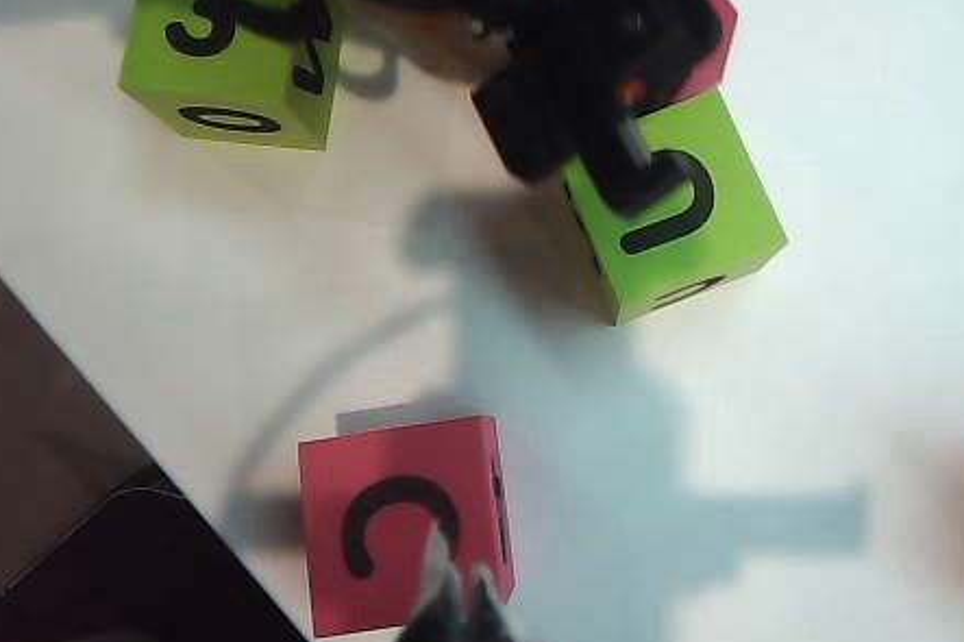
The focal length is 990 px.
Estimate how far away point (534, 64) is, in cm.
21.0
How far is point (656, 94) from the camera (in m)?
0.214
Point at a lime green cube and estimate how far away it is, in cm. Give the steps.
Pixel: (712, 231)
Edges: (588, 238), (754, 171)
Size in the image = √((754 - 588)² + (238 - 171)²) = 179 px
Actual size ≈ 5.1 cm
Distance = focal length · actual size / size in the image = 990 · 5.1 / 179 = 28.2 cm
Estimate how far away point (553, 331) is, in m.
0.326
